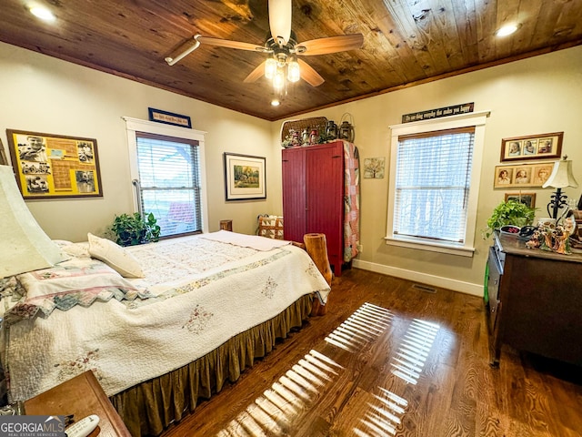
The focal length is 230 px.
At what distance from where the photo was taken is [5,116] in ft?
6.79

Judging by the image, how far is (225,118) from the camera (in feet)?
12.2

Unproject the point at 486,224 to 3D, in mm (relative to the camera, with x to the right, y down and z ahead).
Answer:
(2277, 69, 2678)

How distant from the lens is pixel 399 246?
3309 millimetres

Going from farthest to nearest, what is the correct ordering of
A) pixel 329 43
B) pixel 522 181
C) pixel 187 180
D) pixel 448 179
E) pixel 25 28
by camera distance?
pixel 187 180 → pixel 448 179 → pixel 522 181 → pixel 25 28 → pixel 329 43

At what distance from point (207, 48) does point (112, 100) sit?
135 cm

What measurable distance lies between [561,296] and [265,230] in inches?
139

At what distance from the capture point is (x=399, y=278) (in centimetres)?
333

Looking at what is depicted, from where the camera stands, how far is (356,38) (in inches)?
60.8

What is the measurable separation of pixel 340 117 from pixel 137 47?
2678 mm

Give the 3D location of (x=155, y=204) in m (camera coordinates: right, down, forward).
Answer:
(-1.84, -0.19, 3.10)

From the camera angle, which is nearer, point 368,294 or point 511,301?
point 511,301

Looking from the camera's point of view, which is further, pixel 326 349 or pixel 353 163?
pixel 353 163

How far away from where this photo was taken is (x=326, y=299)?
227 centimetres

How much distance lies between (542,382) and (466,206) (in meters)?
1.80

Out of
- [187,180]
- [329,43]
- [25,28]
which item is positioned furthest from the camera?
[187,180]

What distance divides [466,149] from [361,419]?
2.94m

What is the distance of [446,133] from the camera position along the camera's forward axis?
9.22ft

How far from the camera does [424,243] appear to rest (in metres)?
3.07

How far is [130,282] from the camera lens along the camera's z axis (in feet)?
4.46

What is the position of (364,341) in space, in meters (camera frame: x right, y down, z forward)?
(0.64, 1.08, 2.01)

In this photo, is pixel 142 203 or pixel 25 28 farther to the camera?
pixel 142 203

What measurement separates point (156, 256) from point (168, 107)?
2.12 meters
